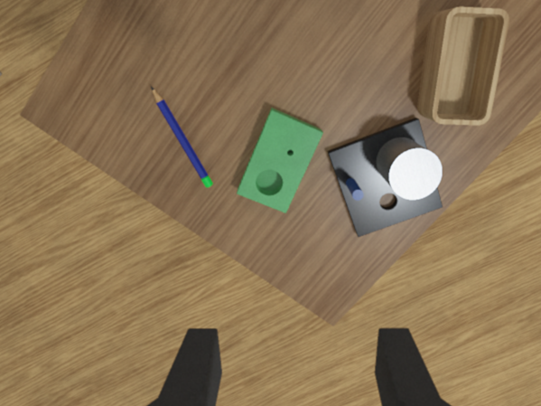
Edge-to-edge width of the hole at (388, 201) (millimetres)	17
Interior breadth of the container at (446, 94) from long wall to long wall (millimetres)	39
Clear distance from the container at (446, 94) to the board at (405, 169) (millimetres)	4
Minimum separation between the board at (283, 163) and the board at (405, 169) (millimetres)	13
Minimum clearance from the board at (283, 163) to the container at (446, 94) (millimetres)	84
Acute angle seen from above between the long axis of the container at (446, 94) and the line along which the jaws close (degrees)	87
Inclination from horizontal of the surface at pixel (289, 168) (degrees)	0
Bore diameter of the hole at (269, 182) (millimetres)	24
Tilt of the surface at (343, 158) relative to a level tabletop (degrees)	0
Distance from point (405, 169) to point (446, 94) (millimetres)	85
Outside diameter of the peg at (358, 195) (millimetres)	9
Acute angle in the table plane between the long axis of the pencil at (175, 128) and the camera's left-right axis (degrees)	63
